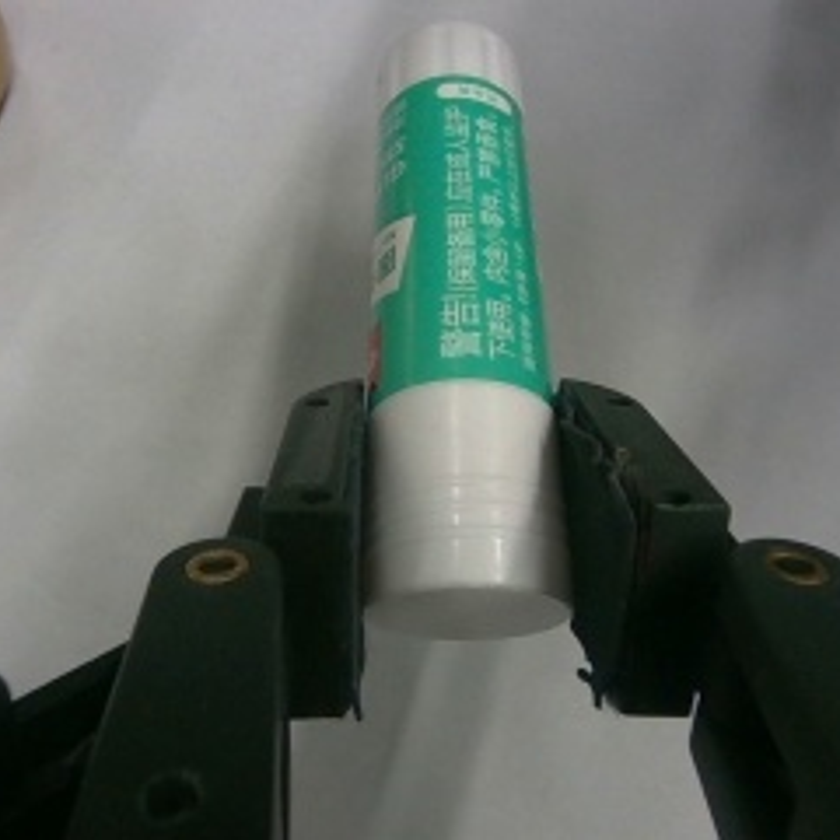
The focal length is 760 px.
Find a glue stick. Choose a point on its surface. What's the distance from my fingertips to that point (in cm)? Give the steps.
Where the fingertips would meet: at (452, 471), depth ≈ 11.4 cm
Glue stick: at (467, 554), depth ≈ 7.3 cm
Ahead = object depth - fingertip depth = 7.3 - 11.4 = -4.1 cm
Right of the fingertips ≈ -0.2 cm
Down from the fingertips ≈ 0.5 cm
Straight-line distance = √(ahead² + right² + down²) = √((-4.1)² + (-0.2)² + 0.5²) = 4.1 cm
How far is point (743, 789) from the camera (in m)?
0.063
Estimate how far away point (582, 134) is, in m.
0.191
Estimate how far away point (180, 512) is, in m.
0.151
